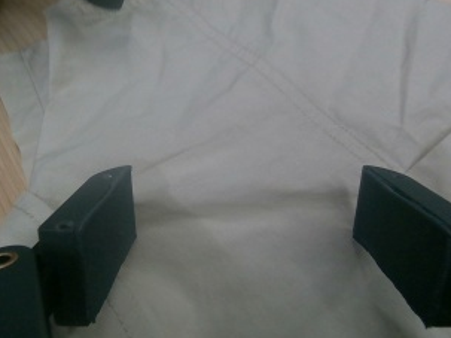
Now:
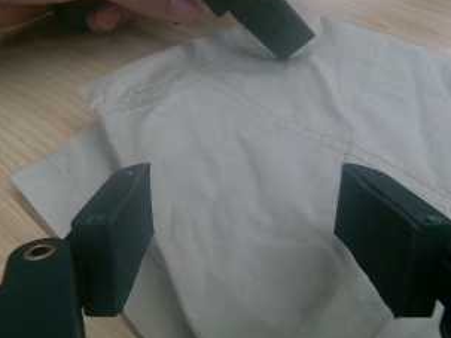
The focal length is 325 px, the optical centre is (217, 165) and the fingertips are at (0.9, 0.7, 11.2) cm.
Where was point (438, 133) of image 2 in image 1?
[364, 61]
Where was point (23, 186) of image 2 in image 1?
out of view
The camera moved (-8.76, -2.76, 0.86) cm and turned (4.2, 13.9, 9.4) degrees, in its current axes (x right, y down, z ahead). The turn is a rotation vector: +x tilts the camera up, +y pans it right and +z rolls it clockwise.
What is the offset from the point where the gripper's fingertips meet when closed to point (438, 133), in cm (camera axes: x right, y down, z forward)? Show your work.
Same point in image 1: (364, 61)
Lens distortion: small
Without the rotation = (364, 61) rotated by (-4.2, -13.9, -9.4) degrees = (260, 78)
Shift in x = 260 - 438 = -178 px
Pixels from centre = 260 - 217 = 43 px
Depth = (focal length · move right - pixels from centre · move ahead) / shift = (325 · (-8.76) - 43 · 0.86) / (-178) = (-2847 - 36.98) / (-178) = -2883.98 / (-178) = 16.2 cm
Right of the camera = (x - centre x) · depth / focal length = (438 - 217) · 16.2 / 325 = 11.0 cm
Down from the camera = (y - centre y) · depth / focal length = (133 - 165) · 16.2 / 325 = -1.6 cm
Offset = (right, down, depth) - fingertips = (11.0, -1.6, 16.2) - (0.9, 0.7, 11.2) = (10.1, -2.3, 5.0) cm
Between the fingers? no
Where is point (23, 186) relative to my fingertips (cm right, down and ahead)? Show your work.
Same point in image 1: out of view, so can't triangulate
Depth ≈ 13.9 cm
Right of the camera = (x - centre x) · depth / focal length = (23 - 217) · 13.9 / 325 = -8.3 cm
Down from the camera = (y - centre y) · depth / focal length = (186 - 165) · 13.9 / 325 = 0.9 cm
Offset = (right, down, depth) - fingertips = (-8.3, 0.9, 13.9) - (0.9, 0.7, 11.2) = (-9.2, 0.2, 2.7) cm
Between the fingers? no
